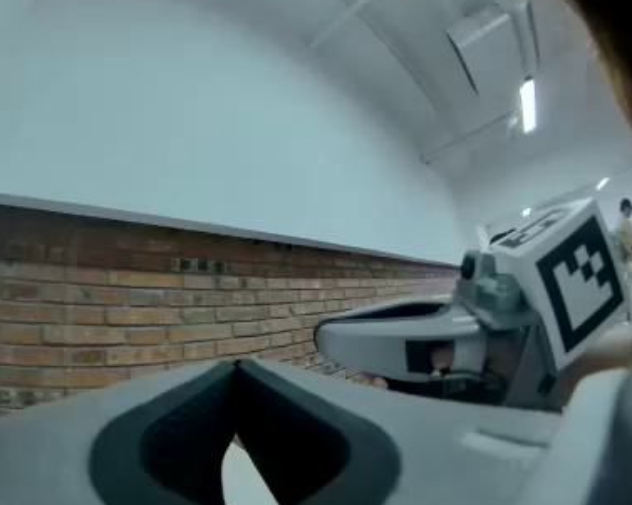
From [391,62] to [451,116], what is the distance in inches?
64.69

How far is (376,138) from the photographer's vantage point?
217.9 centimetres

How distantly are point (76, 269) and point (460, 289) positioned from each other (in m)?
0.828

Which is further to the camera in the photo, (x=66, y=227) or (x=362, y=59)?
(x=362, y=59)

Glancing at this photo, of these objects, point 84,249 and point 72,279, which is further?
point 84,249

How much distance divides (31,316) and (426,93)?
362.6 cm

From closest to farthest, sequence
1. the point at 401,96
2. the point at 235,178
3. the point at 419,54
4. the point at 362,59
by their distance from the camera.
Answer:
1. the point at 235,178
2. the point at 362,59
3. the point at 419,54
4. the point at 401,96

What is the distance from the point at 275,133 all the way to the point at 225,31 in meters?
0.696

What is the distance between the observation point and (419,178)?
2977 mm

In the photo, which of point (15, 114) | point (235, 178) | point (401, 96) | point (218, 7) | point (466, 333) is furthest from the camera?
point (401, 96)

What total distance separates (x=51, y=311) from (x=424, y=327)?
0.806 meters

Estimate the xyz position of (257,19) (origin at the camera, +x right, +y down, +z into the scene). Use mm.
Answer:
(-287, -1594, 1323)

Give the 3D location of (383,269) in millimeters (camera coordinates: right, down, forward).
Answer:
(494, 123, 1923)

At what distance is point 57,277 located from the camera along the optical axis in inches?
17.90

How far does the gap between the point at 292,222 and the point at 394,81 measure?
242.7 cm

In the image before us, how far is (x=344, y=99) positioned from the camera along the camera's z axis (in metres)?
1.901

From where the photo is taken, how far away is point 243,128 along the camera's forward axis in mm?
942

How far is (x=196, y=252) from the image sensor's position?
2.697 ft

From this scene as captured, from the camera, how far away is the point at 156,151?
2.054 ft

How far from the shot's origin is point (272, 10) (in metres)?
1.471

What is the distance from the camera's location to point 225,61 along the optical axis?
37.94 inches

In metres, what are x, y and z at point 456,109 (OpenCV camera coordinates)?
(2.075, -1.920, 3.270)

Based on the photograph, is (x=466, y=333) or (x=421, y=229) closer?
(x=466, y=333)
